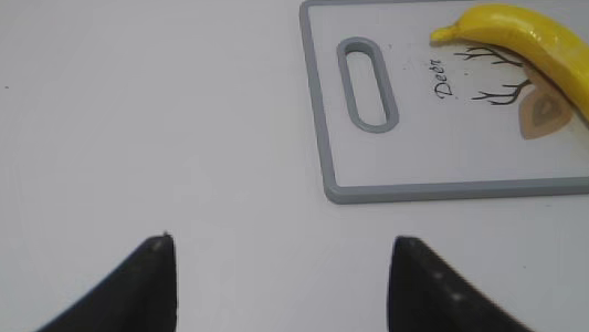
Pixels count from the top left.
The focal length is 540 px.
<question>The gripper needs to line up with the board at (327, 149); what side-to-side move does that take? [m] Just the number. Count left as positive.</question>
<answer>-0.039</answer>
